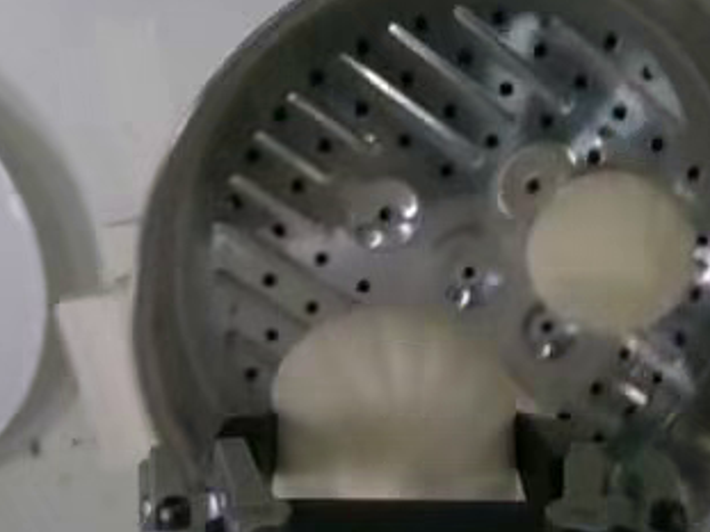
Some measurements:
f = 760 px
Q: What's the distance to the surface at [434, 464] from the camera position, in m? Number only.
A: 0.222
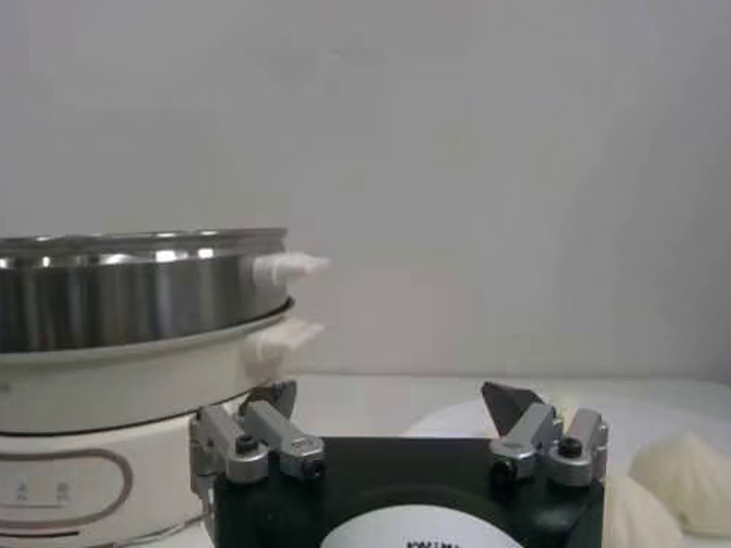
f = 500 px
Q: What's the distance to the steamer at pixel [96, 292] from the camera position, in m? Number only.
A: 0.312
